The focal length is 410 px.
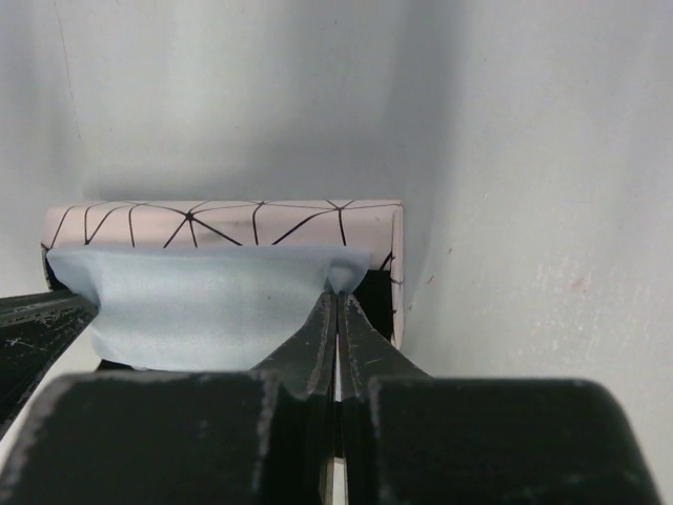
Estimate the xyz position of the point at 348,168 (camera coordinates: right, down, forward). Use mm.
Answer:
(3, -36, 170)

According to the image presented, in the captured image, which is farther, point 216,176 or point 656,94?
point 216,176

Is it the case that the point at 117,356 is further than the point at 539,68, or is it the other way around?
the point at 117,356

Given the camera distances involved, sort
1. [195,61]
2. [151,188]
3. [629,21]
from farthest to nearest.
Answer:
1. [151,188]
2. [195,61]
3. [629,21]

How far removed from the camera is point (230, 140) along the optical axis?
183 millimetres

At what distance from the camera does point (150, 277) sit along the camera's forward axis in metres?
0.170

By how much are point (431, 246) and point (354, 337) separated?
0.078 meters

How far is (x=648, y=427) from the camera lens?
0.509 feet

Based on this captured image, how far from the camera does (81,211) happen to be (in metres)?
0.183

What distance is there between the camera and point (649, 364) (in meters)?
0.151

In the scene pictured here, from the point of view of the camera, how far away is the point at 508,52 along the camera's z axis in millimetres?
144

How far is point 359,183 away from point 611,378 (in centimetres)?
12.4

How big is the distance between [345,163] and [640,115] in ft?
0.344

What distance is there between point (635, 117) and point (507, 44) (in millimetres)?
50

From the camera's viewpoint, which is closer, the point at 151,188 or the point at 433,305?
the point at 433,305

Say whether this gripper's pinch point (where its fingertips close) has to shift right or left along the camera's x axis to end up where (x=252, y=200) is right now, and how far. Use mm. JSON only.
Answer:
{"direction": "left", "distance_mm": 39}

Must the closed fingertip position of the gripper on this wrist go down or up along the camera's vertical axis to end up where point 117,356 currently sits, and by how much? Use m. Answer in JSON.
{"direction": "down", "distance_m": 0.030}

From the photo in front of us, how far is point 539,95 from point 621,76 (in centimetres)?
2.5

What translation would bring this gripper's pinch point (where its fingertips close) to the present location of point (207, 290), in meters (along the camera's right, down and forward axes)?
(-0.053, -0.002, 0.017)

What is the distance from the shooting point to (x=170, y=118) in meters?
0.190

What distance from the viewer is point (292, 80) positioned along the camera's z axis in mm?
169

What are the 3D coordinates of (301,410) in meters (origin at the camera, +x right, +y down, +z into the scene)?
(-0.004, 0.016, 0.042)

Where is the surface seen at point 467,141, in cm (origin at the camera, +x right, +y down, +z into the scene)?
(4.7, -4.3, 15.4)

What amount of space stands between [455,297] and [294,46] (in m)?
0.121

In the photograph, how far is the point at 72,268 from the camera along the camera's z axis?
178 mm

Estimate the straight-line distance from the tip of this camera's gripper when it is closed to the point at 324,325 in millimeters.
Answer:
40

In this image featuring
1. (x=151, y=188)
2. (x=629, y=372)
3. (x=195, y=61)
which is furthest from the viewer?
(x=151, y=188)
